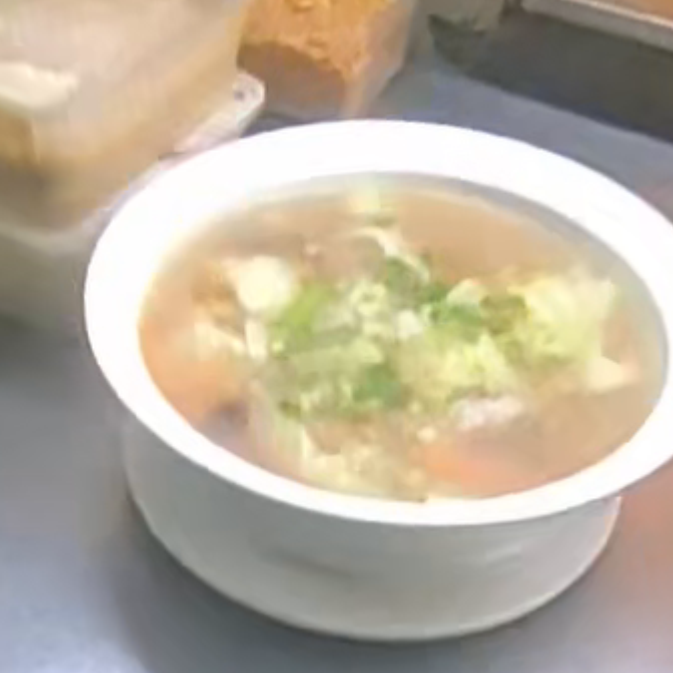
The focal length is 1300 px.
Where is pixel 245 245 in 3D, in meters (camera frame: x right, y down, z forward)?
(-0.037, -0.036, 0.530)

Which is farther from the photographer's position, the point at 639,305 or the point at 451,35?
the point at 451,35

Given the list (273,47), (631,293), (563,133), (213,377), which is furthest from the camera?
(563,133)

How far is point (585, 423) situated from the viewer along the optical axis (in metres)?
0.47

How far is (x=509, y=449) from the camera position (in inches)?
18.06

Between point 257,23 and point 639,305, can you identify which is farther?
point 257,23

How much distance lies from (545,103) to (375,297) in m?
0.31

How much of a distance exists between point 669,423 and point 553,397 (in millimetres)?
51

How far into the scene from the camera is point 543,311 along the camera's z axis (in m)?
0.52

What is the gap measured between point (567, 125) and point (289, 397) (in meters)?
0.37

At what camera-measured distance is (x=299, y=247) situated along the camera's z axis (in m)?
0.53

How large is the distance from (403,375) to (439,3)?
0.36m

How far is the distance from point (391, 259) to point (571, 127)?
277 millimetres

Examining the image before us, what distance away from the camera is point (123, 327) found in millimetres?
468

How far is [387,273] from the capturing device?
52.8 cm

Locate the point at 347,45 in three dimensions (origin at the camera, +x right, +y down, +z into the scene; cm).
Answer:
(0.5, -15.5, 71.3)

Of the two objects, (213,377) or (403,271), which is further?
(403,271)

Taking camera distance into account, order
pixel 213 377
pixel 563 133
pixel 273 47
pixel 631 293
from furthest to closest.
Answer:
pixel 563 133, pixel 273 47, pixel 631 293, pixel 213 377

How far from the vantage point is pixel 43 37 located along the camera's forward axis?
0.56 meters

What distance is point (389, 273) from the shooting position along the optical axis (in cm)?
52.8

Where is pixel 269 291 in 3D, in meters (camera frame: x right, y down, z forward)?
(-0.027, -0.017, 0.516)

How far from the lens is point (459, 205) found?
0.56 meters

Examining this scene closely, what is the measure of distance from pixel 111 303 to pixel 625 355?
0.639ft
